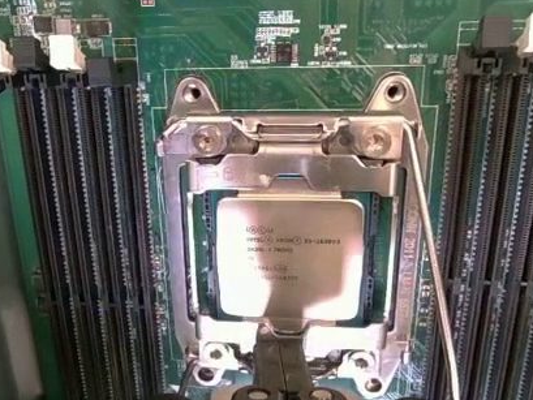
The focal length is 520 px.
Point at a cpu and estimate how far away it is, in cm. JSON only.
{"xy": [289, 257], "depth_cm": 15.1}
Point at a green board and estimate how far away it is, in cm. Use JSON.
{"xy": [263, 17], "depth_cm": 13.8}
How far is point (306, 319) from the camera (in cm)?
15.8
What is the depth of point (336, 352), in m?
0.162
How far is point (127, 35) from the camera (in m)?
0.145
